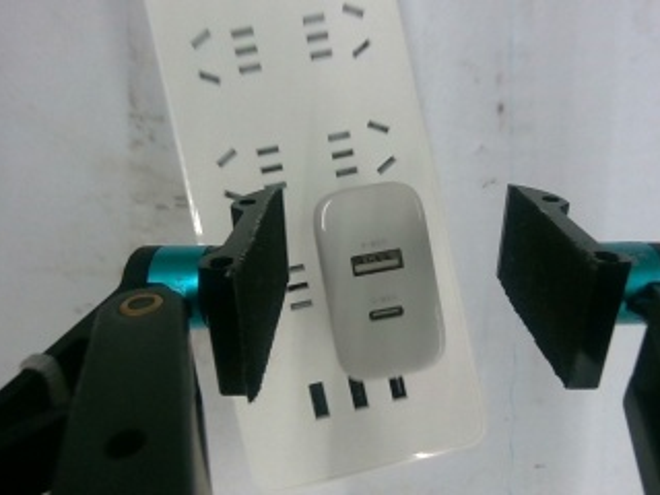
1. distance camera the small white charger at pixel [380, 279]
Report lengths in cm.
15.7
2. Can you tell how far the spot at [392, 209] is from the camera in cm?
15.7
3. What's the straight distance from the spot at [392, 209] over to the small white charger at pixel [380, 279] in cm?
2.5
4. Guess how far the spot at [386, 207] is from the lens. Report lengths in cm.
15.7
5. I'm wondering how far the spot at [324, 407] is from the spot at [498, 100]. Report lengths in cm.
14.3
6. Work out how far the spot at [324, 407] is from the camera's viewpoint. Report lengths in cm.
15.7
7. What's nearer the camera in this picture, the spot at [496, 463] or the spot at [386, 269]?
spot at [386, 269]
